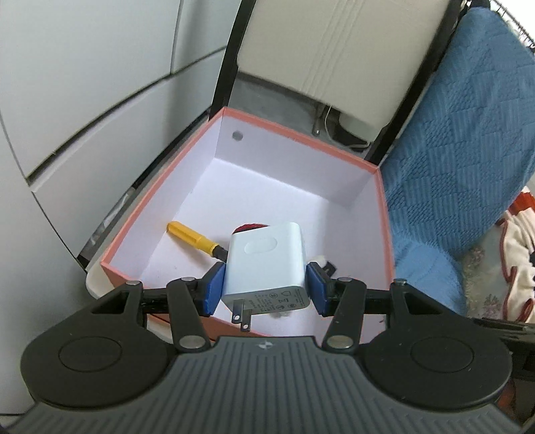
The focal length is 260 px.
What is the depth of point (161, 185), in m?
0.28
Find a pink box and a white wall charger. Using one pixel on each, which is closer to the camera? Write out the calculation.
Pink box: pixel (384, 213), depth ~ 36.5 cm
White wall charger: pixel (267, 263), depth ~ 13.7 cm
Comparison: 13.7 < 36.5
Answer: white wall charger
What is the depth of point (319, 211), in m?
0.48
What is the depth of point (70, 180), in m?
0.29
